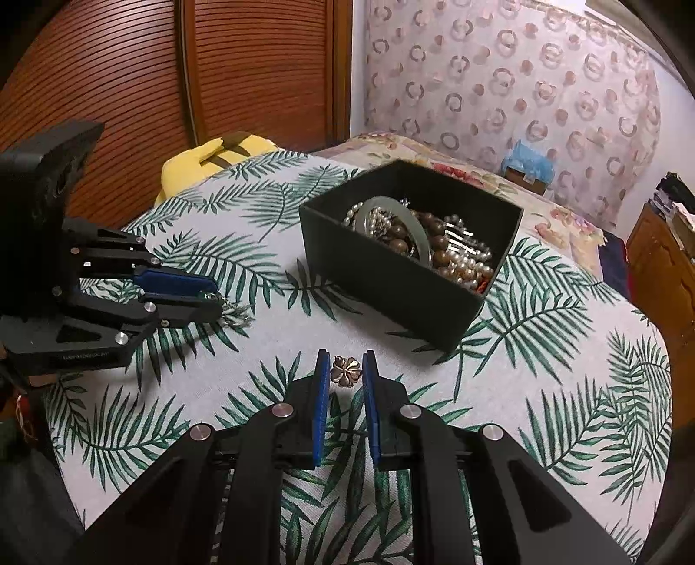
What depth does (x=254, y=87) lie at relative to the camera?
2.436ft

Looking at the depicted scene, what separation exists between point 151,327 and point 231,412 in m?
0.07

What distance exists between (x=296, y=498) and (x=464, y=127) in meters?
2.16

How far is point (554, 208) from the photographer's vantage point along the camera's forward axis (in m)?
0.91

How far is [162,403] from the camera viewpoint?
13.2cm

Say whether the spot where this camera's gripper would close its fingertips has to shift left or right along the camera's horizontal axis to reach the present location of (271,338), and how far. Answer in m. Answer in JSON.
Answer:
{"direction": "left", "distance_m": 0.050}

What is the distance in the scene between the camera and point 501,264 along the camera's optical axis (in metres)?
0.13

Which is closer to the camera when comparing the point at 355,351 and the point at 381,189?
the point at 355,351

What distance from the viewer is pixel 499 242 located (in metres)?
0.21

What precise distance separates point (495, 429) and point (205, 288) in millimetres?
184

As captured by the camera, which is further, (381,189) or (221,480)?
(381,189)

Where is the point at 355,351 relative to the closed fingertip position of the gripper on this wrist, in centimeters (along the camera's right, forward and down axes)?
(0.5, 3.4, -0.1)

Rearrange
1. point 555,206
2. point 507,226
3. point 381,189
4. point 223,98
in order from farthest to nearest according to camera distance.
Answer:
point 555,206
point 223,98
point 381,189
point 507,226

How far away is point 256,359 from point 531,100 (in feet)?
6.90

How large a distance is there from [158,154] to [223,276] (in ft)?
2.61

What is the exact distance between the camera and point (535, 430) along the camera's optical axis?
11.8 centimetres

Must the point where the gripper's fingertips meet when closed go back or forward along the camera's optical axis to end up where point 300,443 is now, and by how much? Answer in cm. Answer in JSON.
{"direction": "back", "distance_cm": 6.0}

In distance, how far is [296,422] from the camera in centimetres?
7.7

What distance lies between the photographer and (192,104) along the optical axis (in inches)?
23.54

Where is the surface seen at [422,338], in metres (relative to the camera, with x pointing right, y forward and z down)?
(0.049, 0.166, 0.029)

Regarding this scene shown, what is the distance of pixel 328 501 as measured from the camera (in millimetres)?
103

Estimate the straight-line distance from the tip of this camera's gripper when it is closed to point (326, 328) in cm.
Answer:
4.9

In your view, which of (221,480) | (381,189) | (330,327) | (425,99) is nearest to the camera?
(221,480)

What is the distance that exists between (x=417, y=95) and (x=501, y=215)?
2040 mm

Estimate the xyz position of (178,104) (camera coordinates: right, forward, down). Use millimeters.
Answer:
(-548, 580, -620)

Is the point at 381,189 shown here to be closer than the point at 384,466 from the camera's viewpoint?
No

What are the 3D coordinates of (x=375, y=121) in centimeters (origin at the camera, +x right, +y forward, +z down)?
(24.7, 193.4, -145.7)
